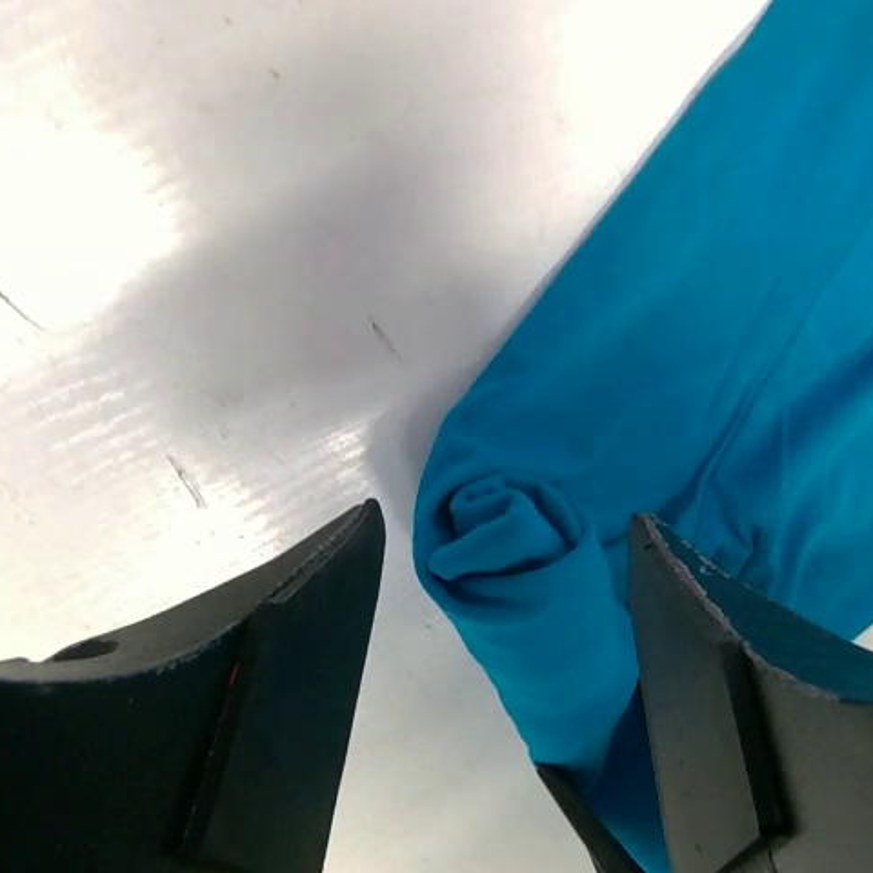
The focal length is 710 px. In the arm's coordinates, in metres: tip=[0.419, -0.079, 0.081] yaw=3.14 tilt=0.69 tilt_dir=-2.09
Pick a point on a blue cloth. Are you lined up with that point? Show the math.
Blue cloth: at (822, 346)
Spot straight below the gripper: (426, 439)
Error right in the picture ≈ 0.143 m
Error up in the picture ≈ 0.020 m
Picture right, in the arm's axes = (cos(yaw), sin(yaw)) = (cos(3.14), sin(3.14)) = (-1.000, 0.002)
Picture up, in the arm's axes = (-sin(yaw), cos(yaw)) = (-0.002, -1.000)
Move = error right · picture right + error up · picture up = 0.143 · (-1.000, 0.002) + 0.020 · (-0.002, -1.000) = (-0.143, -0.020) m
Target = tip + move = (0.419, -0.079) + (-0.143, -0.020) = (0.276, -0.099) m
Distance to move = √((-0.143)² + (-0.020)²) = 0.144 m
Lined up (within 0.02 m)? 0.144 ≥ 0.02, so no
